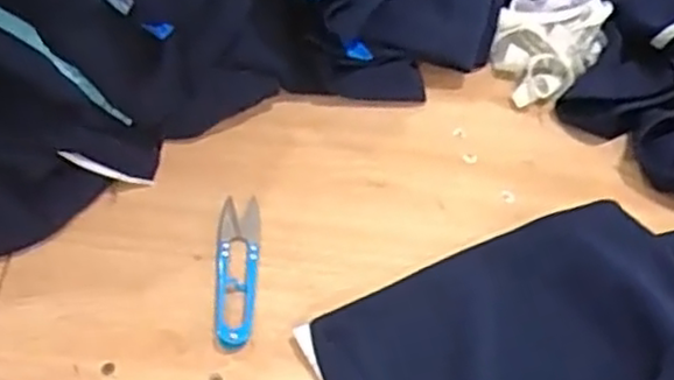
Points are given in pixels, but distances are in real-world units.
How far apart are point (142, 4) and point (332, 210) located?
7.81 inches

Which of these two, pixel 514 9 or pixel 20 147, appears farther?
pixel 514 9

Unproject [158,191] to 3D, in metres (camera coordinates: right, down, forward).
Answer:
(-0.131, 0.001, 0.568)

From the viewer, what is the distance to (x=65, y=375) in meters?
0.477

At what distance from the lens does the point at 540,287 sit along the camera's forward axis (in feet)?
1.772

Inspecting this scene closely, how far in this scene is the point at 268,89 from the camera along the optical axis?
62.9 cm

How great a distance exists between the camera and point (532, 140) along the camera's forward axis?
641 millimetres

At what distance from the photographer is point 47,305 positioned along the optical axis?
50.2 centimetres

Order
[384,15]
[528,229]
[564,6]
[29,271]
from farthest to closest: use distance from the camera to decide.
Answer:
[564,6] > [384,15] > [528,229] > [29,271]

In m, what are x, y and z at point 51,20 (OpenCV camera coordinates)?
(-0.186, -0.111, 0.513)

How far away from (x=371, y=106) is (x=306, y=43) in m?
0.077

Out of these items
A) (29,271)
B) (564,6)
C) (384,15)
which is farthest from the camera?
(564,6)

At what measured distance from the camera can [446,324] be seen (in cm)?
51.9

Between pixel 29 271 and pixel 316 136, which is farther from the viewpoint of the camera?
pixel 316 136

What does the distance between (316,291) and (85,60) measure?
0.737 feet

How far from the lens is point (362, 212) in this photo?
1.922 ft

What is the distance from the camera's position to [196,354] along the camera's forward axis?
19.56 inches

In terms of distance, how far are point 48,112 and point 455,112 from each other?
32.0 cm

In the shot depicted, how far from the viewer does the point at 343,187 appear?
1.968 feet

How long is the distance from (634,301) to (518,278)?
8.1 cm

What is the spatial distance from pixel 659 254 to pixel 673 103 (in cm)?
15.7

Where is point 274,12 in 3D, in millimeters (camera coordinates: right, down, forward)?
(-49, -139, 611)

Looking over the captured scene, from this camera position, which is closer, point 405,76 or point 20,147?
point 20,147
